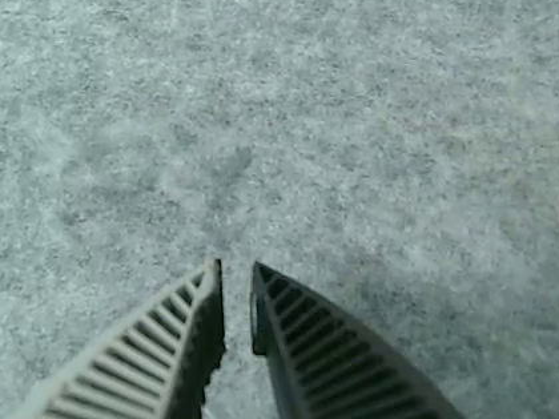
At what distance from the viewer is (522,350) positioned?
0.16 meters

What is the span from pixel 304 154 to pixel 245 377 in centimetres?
6.3

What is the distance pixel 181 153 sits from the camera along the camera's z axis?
0.582 feet

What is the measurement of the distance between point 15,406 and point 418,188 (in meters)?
0.12

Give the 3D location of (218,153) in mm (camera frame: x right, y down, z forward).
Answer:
(-18, -16, 177)

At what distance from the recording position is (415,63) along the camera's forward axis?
0.611 feet

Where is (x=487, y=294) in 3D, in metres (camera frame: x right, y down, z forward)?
(0.054, 0.022, 0.160)

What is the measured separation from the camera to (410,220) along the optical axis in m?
0.17

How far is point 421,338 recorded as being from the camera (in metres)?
0.16

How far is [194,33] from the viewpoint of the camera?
193 mm

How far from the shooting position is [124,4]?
198mm

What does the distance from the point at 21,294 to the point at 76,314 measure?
1.6 centimetres

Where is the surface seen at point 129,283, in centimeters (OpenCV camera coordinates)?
(-4.1, 2.0, 16.5)

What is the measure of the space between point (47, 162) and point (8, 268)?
3.2cm

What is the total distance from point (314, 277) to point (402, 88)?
0.07 metres

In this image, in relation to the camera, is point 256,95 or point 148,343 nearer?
point 148,343

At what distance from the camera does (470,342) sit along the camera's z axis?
15.7 centimetres

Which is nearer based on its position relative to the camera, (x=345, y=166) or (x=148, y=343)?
(x=148, y=343)

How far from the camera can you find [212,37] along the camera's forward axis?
0.19 meters

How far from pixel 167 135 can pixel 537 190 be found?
0.352ft
